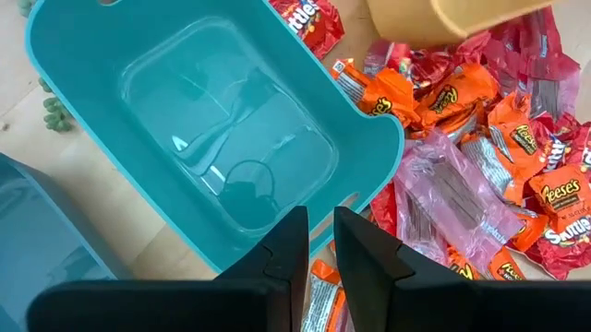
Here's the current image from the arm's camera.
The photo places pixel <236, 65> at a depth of 25.4 centimetres.
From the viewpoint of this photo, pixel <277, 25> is 22.1 centimetres away.
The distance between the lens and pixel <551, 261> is 26.9 centimetres.
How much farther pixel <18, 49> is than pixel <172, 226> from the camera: 7.1 centimetres.
